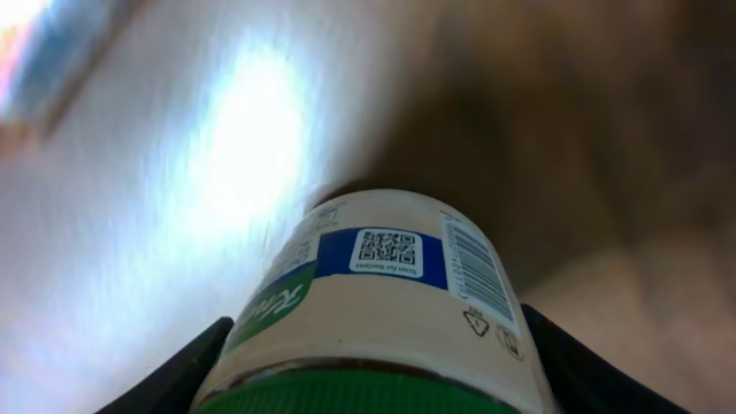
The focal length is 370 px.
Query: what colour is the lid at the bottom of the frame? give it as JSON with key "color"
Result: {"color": "green"}
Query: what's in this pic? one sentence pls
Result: A close-up of a pale labelled container with a green ridged lid, held between dark gripper fingers over a blurry surface with a bright glare.
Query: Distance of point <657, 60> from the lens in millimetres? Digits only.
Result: 78
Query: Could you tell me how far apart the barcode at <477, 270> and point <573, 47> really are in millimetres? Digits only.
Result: 52
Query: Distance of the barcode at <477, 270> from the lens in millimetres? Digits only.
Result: 78
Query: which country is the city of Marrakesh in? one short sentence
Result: Marrakesh is in Morocco.
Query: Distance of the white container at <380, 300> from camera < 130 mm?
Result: Yes
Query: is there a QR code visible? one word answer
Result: Yes
